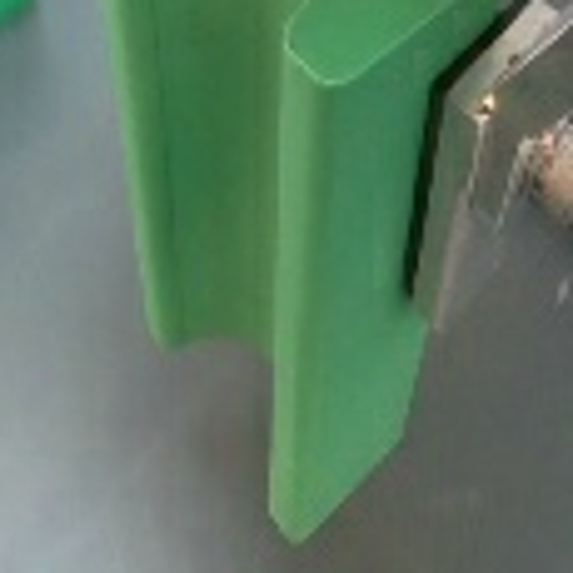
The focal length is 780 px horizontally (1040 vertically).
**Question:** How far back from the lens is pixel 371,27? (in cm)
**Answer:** 10.0 cm

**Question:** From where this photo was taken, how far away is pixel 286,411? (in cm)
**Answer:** 14.4 cm

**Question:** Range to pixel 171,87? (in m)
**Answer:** 0.147 m

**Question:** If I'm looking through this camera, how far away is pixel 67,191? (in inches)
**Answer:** 10.9 in

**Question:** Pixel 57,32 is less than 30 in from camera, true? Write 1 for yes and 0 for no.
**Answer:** 1

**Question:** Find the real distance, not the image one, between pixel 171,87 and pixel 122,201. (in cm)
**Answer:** 13.3 cm

